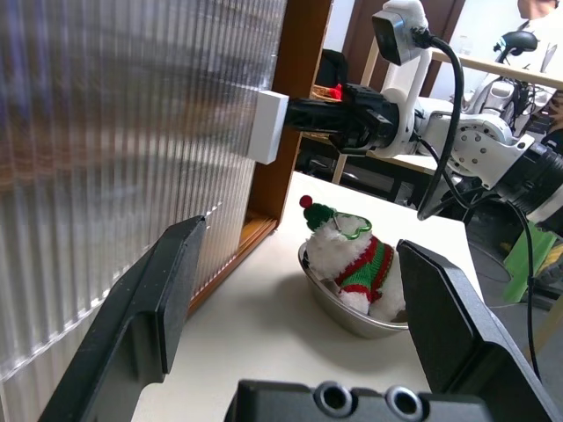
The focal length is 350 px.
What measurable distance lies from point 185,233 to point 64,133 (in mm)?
82

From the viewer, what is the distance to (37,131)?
12.2cm

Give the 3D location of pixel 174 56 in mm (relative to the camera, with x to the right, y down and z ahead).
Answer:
(-55, -80, 175)

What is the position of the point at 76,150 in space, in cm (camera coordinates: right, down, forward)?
(-8.4, -2.5, 13.9)

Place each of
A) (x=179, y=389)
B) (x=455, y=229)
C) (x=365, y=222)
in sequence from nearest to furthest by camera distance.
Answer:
1. (x=179, y=389)
2. (x=365, y=222)
3. (x=455, y=229)

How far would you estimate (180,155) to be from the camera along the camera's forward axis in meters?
0.21

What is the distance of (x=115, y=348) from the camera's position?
6.1 centimetres

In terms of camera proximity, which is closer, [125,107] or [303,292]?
[125,107]

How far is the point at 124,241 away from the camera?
187 millimetres

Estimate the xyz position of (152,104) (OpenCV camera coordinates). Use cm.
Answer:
(-6.5, -5.4, 17.3)

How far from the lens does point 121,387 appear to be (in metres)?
0.06

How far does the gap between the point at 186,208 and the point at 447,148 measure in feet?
0.71

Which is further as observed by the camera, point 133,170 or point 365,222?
point 365,222

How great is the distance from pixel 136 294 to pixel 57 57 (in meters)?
0.10

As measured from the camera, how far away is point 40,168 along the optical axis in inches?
5.02

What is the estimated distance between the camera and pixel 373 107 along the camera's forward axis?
0.31 meters

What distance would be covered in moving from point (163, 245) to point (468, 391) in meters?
0.07

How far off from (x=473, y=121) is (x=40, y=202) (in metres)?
0.34

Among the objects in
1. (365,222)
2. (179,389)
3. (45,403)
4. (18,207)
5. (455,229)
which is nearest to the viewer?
(18,207)

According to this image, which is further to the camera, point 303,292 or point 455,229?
point 455,229

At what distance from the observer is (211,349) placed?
0.29 meters

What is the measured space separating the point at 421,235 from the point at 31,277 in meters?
0.58

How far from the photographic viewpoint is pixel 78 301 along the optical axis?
16.8 cm
